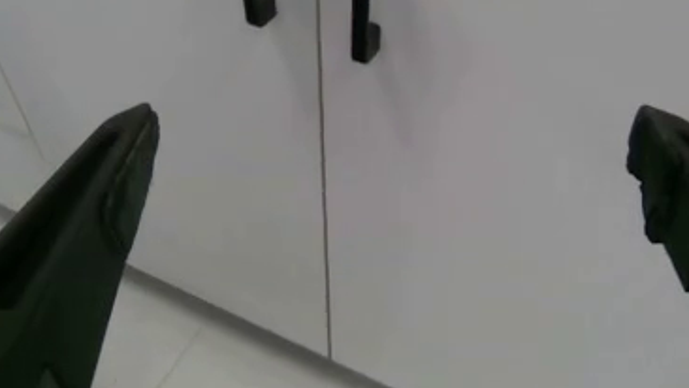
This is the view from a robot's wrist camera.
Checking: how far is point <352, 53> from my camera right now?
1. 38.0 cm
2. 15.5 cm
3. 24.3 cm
1
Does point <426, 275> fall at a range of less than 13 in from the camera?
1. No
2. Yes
1
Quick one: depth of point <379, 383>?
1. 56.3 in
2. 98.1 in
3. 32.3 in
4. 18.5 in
3
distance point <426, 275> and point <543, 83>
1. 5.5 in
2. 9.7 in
2
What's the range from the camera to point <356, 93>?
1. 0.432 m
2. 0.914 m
1
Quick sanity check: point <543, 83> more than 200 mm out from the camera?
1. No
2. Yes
2
